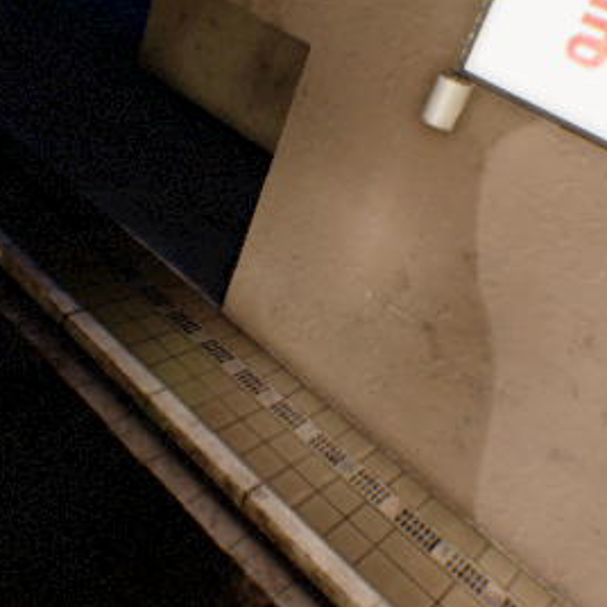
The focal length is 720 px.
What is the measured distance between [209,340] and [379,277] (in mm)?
2130

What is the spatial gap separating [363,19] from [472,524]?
4.89 meters

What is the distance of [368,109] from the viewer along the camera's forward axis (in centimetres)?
676

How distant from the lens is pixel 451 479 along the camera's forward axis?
714cm

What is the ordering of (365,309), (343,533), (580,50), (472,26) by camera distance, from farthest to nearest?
(365,309) > (343,533) > (472,26) > (580,50)

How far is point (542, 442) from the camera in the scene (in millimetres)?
6448

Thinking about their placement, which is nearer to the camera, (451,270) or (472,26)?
(472,26)

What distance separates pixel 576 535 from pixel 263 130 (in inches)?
366

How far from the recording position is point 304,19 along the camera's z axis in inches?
275

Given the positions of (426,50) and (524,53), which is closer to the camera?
(524,53)

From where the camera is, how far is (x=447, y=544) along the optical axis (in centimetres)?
677

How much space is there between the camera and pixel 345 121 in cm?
695

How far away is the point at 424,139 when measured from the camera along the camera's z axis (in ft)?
21.2

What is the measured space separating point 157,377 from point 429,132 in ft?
11.7

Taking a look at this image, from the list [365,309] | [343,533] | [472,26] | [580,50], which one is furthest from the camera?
[365,309]

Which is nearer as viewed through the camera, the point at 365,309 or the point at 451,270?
the point at 451,270

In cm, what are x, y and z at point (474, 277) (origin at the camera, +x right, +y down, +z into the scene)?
(154, -26, 648)

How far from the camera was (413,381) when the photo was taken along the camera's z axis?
7.16 meters

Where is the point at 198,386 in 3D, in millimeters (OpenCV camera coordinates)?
(-1046, 790, 7429)

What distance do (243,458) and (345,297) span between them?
1.87m

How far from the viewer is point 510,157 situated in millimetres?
5996

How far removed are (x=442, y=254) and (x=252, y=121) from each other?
7.91m

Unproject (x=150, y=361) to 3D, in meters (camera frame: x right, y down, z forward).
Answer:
(-1.54, 0.55, 7.50)
